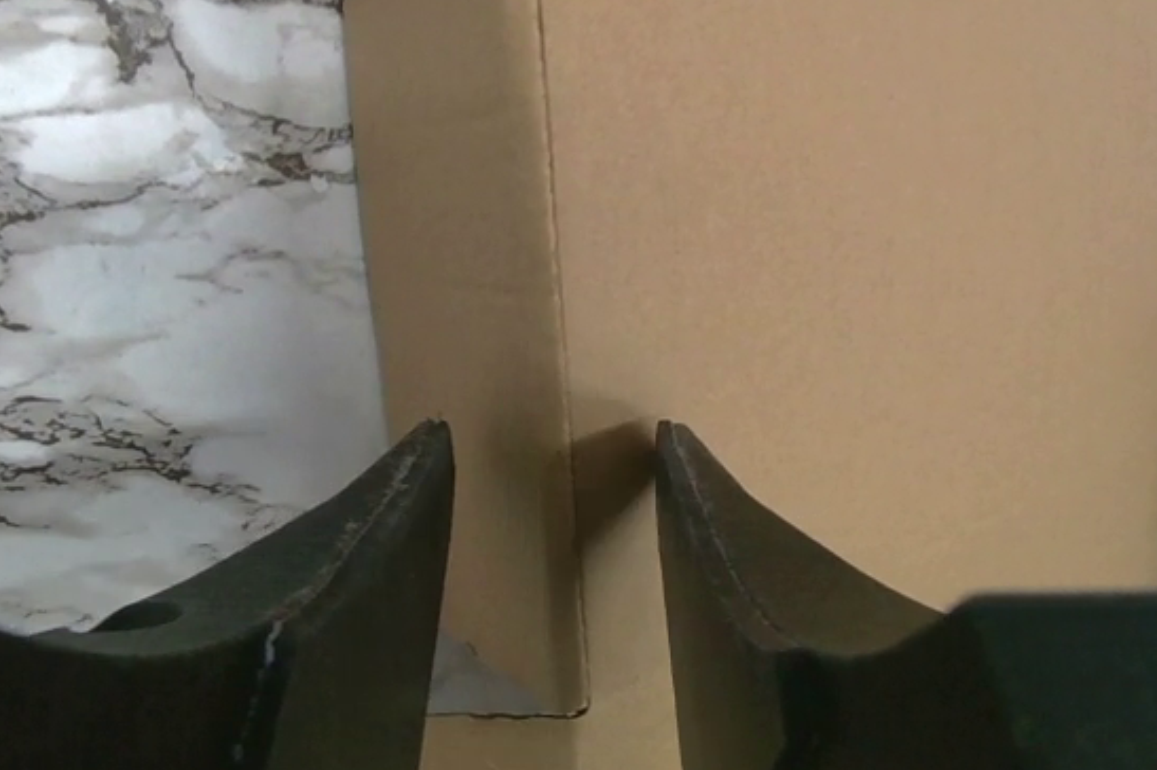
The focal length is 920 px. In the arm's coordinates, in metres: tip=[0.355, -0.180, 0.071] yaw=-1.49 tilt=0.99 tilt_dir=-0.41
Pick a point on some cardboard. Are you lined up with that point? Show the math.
Cardboard: at (790, 62)
Going straight down, the gripper lands at: (552, 441)
Offset right in the image ≈ 0.042 m
Offset up in the image ≈ 0.065 m
Image right, in the arm's axes = (cos(yaw), sin(yaw)) = (cos(-1.49), sin(-1.49)) = (0.081, -0.997)
Image up, in the arm's axes = (-sin(yaw), cos(yaw)) = (0.997, 0.081)
Move = offset right × image right + offset up × image up = 0.042 × (0.081, -0.997) + 0.065 × (0.997, 0.081) = (0.068, -0.037) m
Target = tip + move = (0.355, -0.180) + (0.068, -0.037) = (0.423, -0.217) m
Distance to move = √(0.068² + (-0.037)²) = 0.077 m
Lined up (within 0.02 m)? 0.077 ≥ 0.02, so no
